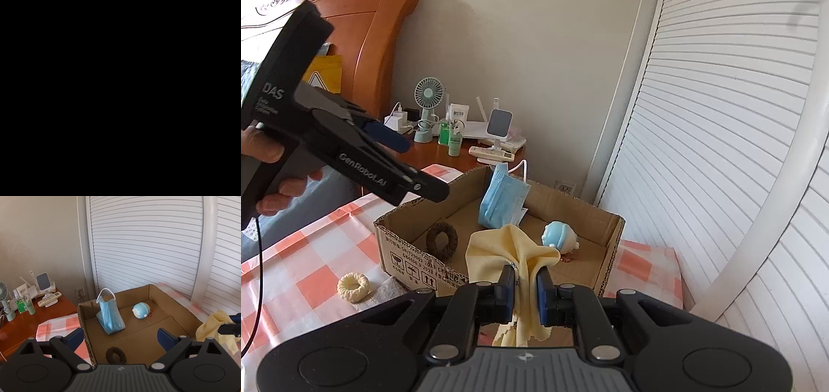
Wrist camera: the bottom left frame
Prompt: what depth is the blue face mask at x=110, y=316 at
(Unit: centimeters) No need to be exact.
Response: 30 centimeters

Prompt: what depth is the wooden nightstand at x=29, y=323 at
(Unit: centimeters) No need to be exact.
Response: 45 centimeters

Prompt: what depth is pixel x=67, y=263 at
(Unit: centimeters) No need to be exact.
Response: 83 centimeters

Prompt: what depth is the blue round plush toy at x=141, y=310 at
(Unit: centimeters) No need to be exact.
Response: 34 centimeters

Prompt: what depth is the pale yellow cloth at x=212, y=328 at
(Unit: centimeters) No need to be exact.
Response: 13 centimeters

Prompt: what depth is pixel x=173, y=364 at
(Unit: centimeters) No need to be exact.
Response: 6 centimeters

